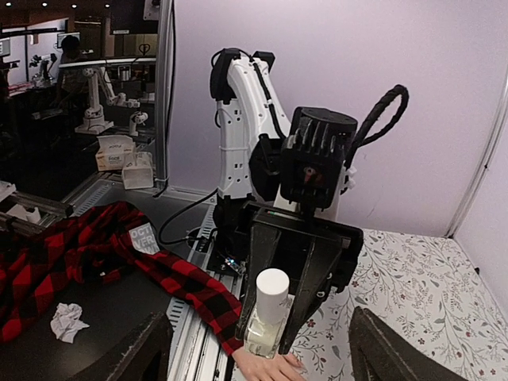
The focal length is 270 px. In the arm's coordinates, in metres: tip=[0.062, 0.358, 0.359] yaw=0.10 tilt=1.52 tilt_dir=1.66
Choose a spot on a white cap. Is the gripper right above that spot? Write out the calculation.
White cap: pixel (272, 282)
Spot straight below the gripper: below the picture
Gap right in the picture: about 0.008 m
Gap up in the picture: about 0.029 m
Picture right, in the arm's axes = (cos(yaw), sin(yaw)) = (cos(0.10), sin(0.10)) = (0.995, 0.100)
Picture up, in the arm's axes = (-sin(yaw), cos(yaw)) = (-0.100, 0.995)
Move = gap right * picture right + gap up * picture up = 0.008 * (0.995, 0.100) + 0.029 * (-0.100, 0.995) = (0.005, 0.030) m
Goal = tip + move = (0.062, 0.358) + (0.005, 0.030) = (0.067, 0.388) m
Distance to move = sqrt(0.005^2 + 0.030^2) = 0.030 m
Lined up (within 0.02 m)? 0.030 >= 0.02, so no
